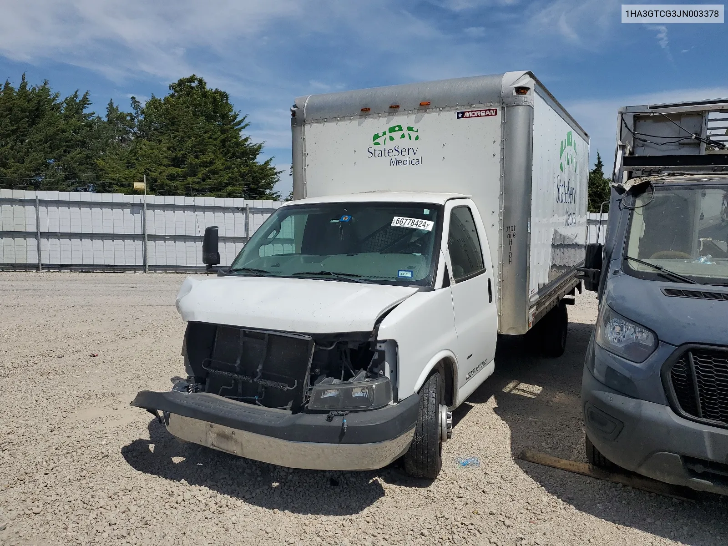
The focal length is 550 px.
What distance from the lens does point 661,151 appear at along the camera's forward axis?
6.70 metres

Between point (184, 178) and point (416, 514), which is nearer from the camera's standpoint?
point (416, 514)

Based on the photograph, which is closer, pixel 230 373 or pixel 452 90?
pixel 230 373

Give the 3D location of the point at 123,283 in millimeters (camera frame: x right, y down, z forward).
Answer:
(-6431, 287, 14812)

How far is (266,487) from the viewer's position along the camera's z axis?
3.86m

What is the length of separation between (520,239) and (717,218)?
1.57 m

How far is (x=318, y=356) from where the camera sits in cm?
371

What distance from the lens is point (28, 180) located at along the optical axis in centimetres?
3519

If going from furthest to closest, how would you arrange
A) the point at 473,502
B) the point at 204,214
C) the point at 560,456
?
the point at 204,214 > the point at 560,456 > the point at 473,502

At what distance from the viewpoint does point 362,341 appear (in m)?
3.50

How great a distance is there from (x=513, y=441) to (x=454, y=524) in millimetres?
1486

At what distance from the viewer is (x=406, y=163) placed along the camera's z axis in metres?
5.65

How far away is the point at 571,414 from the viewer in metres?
5.40

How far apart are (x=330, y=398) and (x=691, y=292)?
7.99 ft

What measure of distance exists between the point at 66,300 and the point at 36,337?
12.5 feet

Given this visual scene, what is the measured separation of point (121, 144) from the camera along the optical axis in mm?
56844

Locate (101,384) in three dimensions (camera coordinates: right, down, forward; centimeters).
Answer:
(-286, 121, 602)

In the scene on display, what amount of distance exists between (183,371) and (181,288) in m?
2.59

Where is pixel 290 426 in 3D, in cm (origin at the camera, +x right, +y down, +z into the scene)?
(-43, 91, 327)

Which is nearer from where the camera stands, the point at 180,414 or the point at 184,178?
the point at 180,414

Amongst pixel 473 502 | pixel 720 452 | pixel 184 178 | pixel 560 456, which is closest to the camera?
pixel 720 452

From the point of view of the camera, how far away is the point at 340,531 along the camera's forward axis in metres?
3.35

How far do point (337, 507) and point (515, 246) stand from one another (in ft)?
9.48
